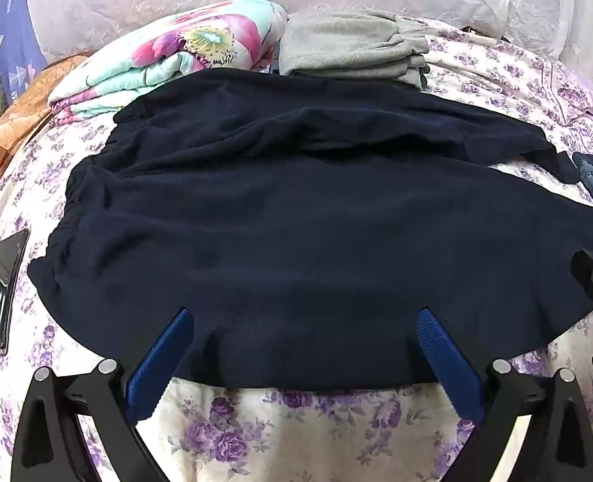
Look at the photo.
Question: Camera distance of the point at column 230, row 166? Answer in cm.
Answer: Somewhere near 23.4 centimeters.

Question: Camera distance of the point at column 97, row 99? Answer in cm.
Answer: Somewhere near 33.6 centimeters.

Question: Camera distance of the point at column 493, row 319? Answer in cm.
Answer: Somewhere near 14.5 centimeters.

